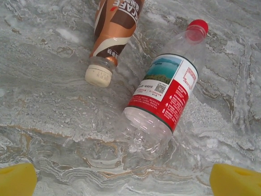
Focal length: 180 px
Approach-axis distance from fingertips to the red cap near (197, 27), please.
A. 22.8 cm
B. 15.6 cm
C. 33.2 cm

A

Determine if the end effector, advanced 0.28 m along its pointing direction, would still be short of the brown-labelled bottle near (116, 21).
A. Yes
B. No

B

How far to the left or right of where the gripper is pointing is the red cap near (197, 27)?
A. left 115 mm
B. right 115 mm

B

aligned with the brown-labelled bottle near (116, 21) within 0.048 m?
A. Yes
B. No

B

